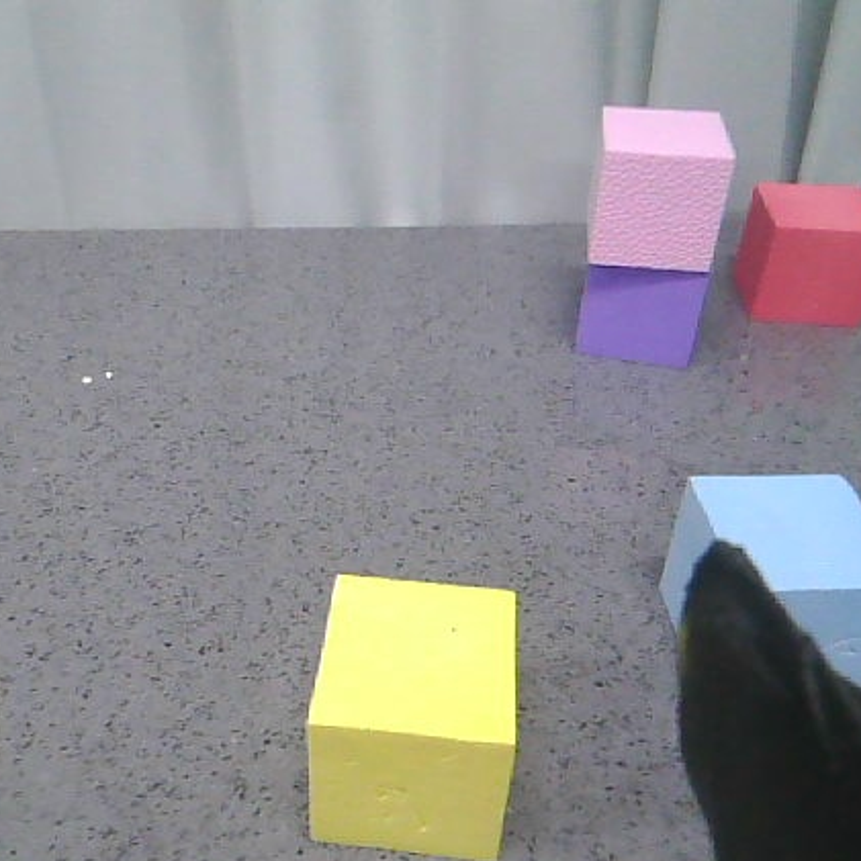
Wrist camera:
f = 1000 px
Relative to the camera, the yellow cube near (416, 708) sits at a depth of 29.1 cm.
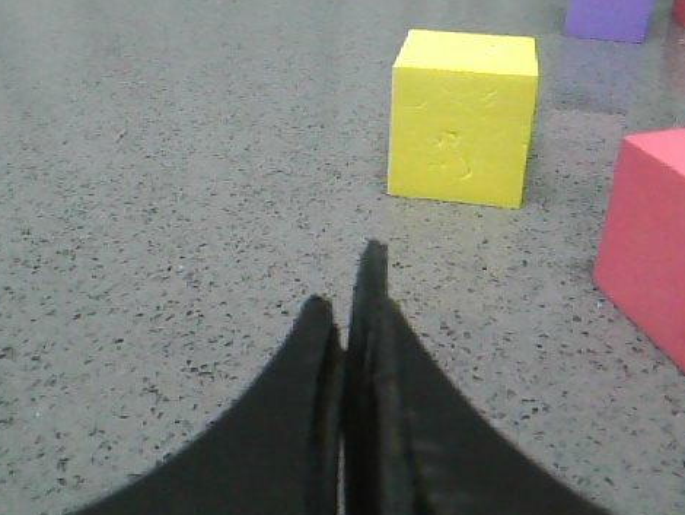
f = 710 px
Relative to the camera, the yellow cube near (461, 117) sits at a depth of 30.3 cm.
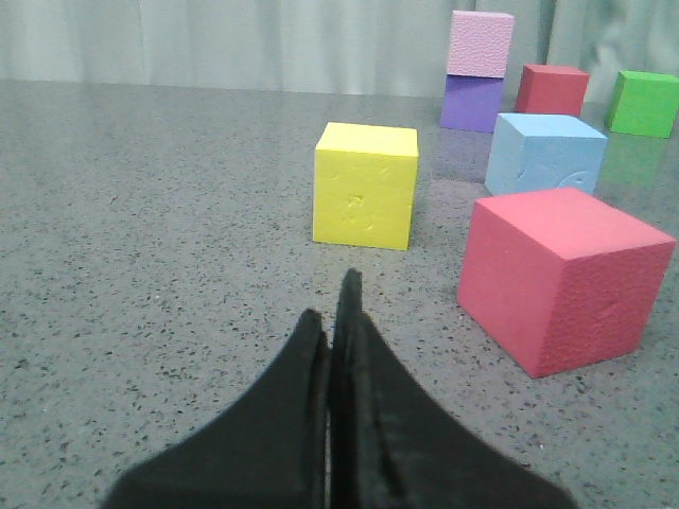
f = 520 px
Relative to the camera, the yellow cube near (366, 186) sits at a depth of 30.7 cm.
